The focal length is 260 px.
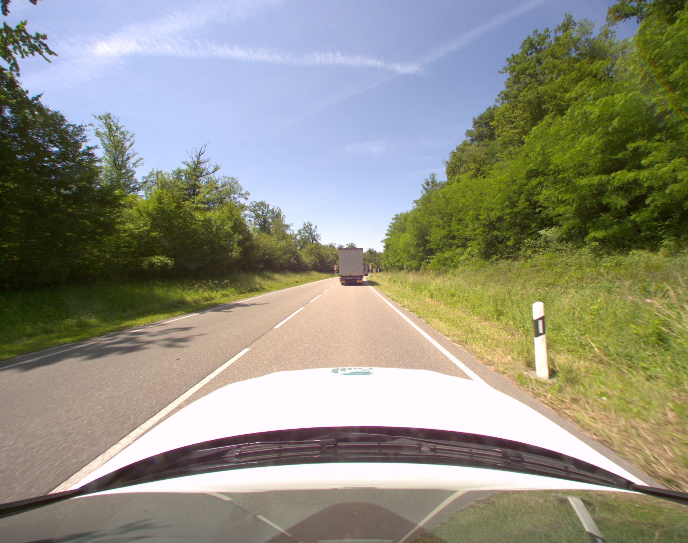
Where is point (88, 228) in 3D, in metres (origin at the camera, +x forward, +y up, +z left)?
(10.25, 1.64, 10.36)

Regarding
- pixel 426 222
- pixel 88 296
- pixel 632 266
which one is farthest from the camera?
pixel 426 222

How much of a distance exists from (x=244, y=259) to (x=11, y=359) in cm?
2754

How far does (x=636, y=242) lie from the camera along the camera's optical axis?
881 centimetres

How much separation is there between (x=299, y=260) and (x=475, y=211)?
46.9 m

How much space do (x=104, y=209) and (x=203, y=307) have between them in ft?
23.3

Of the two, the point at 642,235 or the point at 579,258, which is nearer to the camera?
the point at 642,235

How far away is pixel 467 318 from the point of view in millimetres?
7867

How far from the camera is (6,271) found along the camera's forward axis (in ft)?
33.5

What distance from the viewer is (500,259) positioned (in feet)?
53.9

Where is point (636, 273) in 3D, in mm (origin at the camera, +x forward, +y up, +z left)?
(7489, -108, -8356)

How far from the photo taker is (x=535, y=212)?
1539 centimetres

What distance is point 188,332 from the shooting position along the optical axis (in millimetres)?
6735

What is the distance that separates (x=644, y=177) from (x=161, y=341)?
13.5 m

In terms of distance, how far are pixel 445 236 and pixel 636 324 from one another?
23075 millimetres

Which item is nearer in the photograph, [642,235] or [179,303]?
[642,235]

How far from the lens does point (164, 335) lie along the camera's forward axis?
646 centimetres

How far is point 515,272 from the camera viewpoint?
1278cm

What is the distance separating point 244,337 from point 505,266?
1449 cm

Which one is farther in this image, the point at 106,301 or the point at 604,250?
the point at 106,301

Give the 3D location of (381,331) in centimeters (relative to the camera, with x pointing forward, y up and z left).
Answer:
(661, -155, -84)

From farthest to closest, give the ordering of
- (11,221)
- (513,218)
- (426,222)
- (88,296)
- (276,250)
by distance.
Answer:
(276,250) → (426,222) → (513,218) → (88,296) → (11,221)

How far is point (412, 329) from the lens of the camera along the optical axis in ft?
21.7
